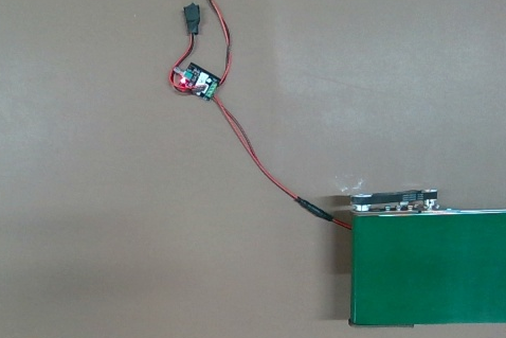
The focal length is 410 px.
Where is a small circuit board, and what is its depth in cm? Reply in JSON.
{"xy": [202, 83], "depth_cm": 57.0}
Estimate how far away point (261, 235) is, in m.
0.61
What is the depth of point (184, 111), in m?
0.59
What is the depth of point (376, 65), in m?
0.56
